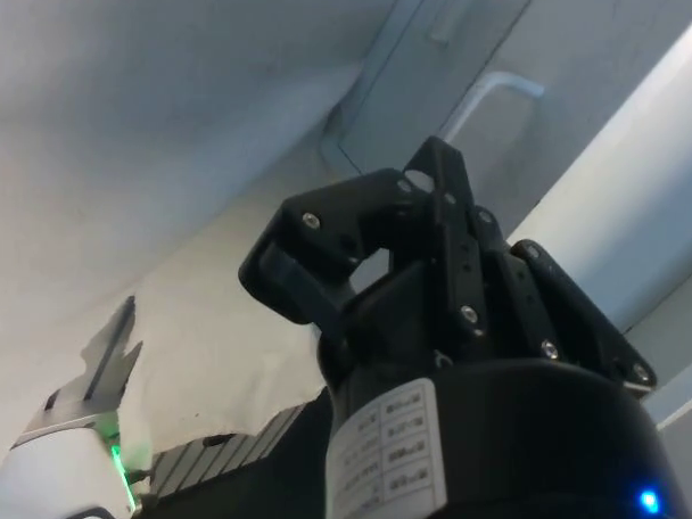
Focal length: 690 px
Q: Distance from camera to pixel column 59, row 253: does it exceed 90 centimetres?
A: No.
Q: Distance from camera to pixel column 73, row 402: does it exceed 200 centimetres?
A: No.
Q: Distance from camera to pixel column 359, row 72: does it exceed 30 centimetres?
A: Yes.
